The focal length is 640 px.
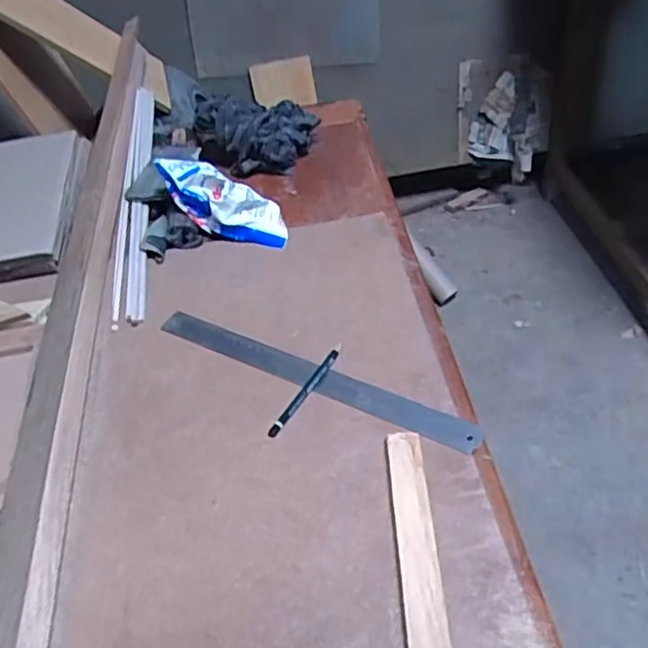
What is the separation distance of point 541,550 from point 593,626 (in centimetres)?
15.2

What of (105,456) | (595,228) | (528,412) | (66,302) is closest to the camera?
(105,456)

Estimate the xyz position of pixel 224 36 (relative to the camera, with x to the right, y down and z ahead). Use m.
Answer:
(-0.244, -0.703, 1.560)

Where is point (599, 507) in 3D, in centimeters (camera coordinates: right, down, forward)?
(54.6, 36.3, 126.5)

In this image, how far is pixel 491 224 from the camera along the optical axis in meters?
1.880

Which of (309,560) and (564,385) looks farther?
(564,385)

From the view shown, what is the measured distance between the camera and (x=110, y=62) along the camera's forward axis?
3.466ft

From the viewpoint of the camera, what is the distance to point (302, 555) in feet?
1.510

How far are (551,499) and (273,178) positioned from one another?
88.9 cm

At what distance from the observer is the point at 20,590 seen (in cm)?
42.5

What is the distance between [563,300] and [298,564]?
4.601 ft

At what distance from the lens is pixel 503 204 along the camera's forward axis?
6.332 ft

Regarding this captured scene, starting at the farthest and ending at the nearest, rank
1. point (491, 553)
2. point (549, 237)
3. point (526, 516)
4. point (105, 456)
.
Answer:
point (549, 237) → point (526, 516) → point (105, 456) → point (491, 553)

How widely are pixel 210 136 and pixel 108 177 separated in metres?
0.138

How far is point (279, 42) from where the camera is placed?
1.574 metres

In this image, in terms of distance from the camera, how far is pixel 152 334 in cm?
63.7

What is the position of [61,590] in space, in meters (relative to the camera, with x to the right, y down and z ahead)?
(-0.189, 0.192, 0.458)

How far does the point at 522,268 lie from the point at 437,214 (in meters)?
0.325

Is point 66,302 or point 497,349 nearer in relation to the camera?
point 66,302

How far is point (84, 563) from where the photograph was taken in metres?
0.470

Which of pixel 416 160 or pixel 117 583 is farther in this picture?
pixel 416 160

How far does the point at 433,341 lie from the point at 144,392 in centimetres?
27.0

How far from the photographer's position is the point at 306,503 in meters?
0.490
